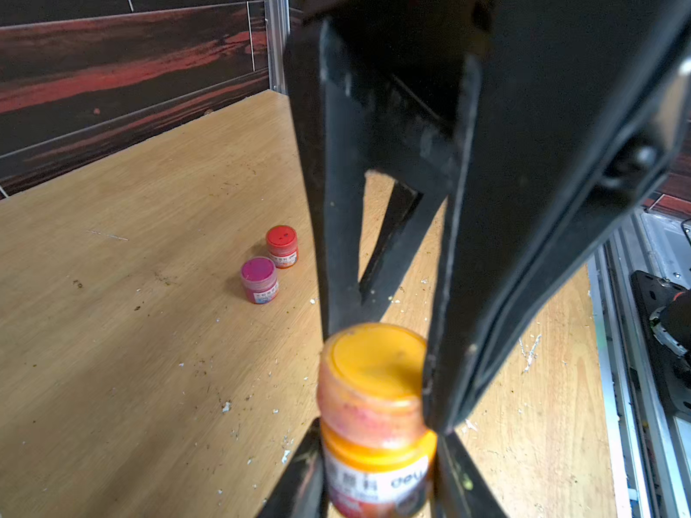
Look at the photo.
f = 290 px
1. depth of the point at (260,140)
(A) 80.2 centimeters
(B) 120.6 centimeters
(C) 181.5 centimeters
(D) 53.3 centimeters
(D)
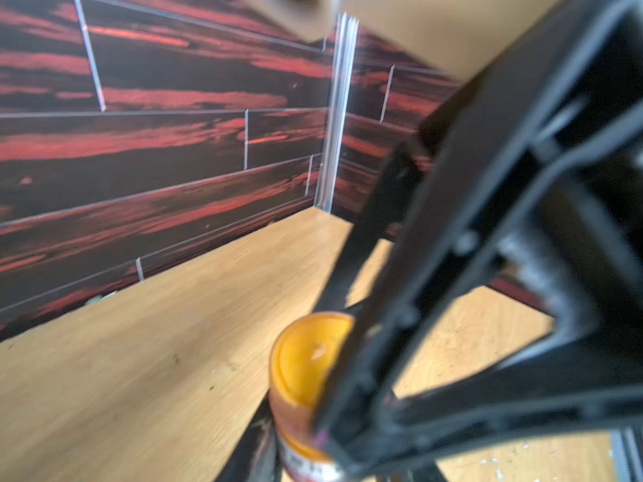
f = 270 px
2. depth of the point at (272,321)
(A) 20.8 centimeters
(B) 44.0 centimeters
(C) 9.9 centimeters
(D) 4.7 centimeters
(B)
